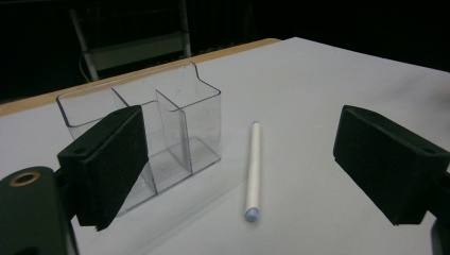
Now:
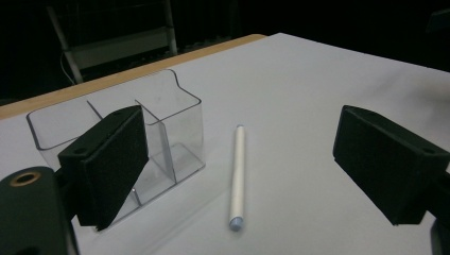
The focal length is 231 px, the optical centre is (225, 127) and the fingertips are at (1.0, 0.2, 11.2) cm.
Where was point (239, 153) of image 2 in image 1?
[255, 148]
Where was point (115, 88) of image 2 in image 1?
[138, 78]
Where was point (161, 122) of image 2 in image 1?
[182, 110]
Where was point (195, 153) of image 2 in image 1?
[211, 147]
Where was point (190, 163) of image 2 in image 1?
[206, 155]
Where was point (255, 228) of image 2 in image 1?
[270, 220]
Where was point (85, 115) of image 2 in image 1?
[111, 100]
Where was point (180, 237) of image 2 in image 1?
[196, 225]
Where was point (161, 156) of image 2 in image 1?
[179, 147]
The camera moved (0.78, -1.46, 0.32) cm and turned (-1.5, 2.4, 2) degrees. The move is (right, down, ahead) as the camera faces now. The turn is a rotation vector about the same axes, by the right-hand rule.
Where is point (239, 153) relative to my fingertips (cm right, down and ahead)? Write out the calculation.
In image 1: (255, 148)
Lens distortion: small
Corrected for the turn = (255, 148) rotated by (1.5, -2.4, -2) degrees = (246, 141)
Shift in y = 141 - 153 = -12 px
Pixels from centre = 141 - 127 = 14 px
Depth = (focal length · move down - pixels from centre · move ahead) / shift = (231 · (-1.46) - 14 · 0.32) / (-12) = (-337.26 - 4.48) / (-12) = -341.74 / (-12) = 28.5 cm
Right of the camera = (x - centre x) · depth / focal length = (239 - 225) · 28.5 / 231 = 1.7 cm
Down from the camera = (y - centre y) · depth / focal length = (153 - 127) · 28.5 / 231 = 3.2 cm
From the fingertips = (right, down, depth) - fingertips = (1.7, 3.2, 28.5) - (1.0, 0.2, 11.2) = (0.7, 3.0, 17.3) cm
Between the fingers? no
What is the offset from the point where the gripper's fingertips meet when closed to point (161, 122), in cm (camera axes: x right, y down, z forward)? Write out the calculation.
In image 1: (182, 110)
Lens distortion: small
Corrected for the turn = (182, 110) rotated by (1.5, -2.4, -2) degrees = (171, 105)
Shift in y = 105 - 122 = -17 px
Pixels from centre = 105 - 127 = -22 px
Depth = (focal length · move down - pixels from centre · move ahead) / shift = (231 · (-1.46) - (-22) · 0.32) / (-17) = (-337.26 - (-7.04)) / (-17) = -330.22 / (-17) = 19.4 cm
Right of the camera = (x - centre x) · depth / focal length = (161 - 225) · 19.4 / 231 = -5.4 cm
Down from the camera = (y - centre y) · depth / focal length = (122 - 127) · 19.4 / 231 = -0.4 cm
From the fingertips = (right, down, depth) - fingertips = (-5.4, -0.4, 19.4) - (1.0, 0.2, 11.2) = (-6.4, -0.6, 8.2) cm
Between the fingers? no
